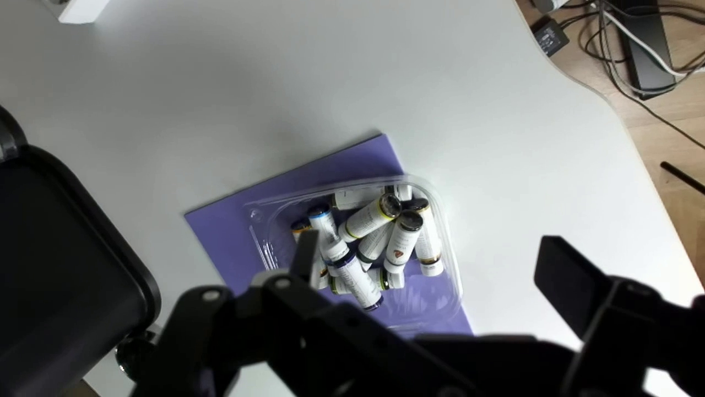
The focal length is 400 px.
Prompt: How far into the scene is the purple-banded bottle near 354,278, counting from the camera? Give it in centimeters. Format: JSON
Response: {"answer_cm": 39.7}

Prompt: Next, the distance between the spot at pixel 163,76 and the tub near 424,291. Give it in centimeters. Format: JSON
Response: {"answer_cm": 34.9}

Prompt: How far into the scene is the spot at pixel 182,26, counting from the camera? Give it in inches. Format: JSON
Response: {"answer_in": 15.2}

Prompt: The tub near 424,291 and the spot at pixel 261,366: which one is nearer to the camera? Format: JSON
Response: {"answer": "tub near 424,291"}

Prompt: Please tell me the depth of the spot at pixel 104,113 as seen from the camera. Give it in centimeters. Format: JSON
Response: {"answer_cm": 44.0}

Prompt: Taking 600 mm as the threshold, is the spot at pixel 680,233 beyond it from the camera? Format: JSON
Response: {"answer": true}

